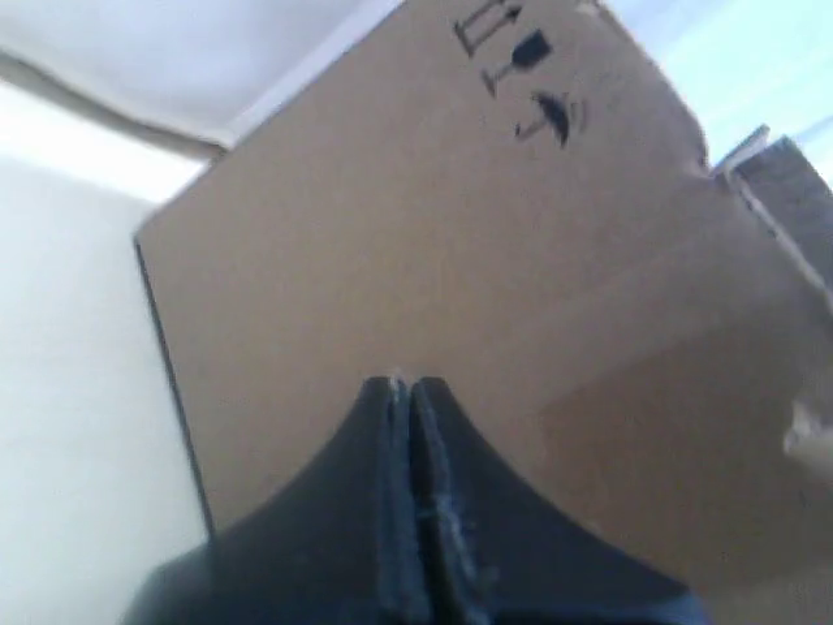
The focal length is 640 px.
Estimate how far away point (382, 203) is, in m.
0.19
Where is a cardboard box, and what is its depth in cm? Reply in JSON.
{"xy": [516, 233], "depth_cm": 17.4}
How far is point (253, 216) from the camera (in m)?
0.22
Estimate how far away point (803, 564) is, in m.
0.14
